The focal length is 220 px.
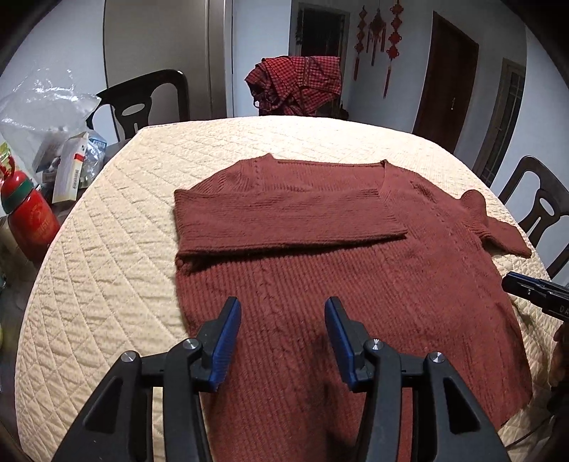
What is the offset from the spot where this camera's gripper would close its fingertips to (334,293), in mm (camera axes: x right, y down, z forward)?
(39, 1, 20)

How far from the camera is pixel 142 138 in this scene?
396 millimetres

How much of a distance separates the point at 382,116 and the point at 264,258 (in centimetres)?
278.9

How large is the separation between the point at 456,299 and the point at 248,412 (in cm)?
18.9

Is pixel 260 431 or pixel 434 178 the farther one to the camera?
pixel 434 178

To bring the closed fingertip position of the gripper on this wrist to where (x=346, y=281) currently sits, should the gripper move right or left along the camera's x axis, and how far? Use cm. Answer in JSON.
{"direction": "right", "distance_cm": 5.1}

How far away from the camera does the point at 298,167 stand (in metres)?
0.285

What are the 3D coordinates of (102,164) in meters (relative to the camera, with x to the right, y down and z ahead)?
(-0.363, -0.163, 0.311)

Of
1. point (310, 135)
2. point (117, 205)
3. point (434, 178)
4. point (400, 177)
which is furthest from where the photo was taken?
point (310, 135)

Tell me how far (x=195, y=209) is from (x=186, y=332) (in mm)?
118

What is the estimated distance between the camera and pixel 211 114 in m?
0.857

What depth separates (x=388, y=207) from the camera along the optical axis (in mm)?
235

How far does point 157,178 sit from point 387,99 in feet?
8.935

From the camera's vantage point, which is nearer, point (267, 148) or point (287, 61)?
point (267, 148)

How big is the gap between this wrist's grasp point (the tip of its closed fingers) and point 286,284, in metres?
0.026

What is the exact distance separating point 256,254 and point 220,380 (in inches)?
4.47

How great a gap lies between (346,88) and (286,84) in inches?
103.20

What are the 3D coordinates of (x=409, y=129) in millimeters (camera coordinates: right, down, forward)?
(1397, -1246, 1833)

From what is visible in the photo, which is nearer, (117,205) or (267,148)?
(117,205)

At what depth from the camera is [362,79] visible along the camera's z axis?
2229 mm

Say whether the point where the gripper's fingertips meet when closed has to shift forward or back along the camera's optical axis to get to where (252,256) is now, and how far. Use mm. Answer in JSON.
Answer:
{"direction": "forward", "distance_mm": 43}

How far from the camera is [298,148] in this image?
0.347 m

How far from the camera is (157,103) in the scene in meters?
0.542

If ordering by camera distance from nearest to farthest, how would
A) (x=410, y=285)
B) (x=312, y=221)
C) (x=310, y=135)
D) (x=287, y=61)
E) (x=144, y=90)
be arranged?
1. (x=410, y=285)
2. (x=312, y=221)
3. (x=310, y=135)
4. (x=144, y=90)
5. (x=287, y=61)

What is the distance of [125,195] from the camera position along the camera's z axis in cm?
24.1

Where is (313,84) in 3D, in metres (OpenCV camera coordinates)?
(0.156, -0.771, 0.841)

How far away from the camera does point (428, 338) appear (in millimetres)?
122
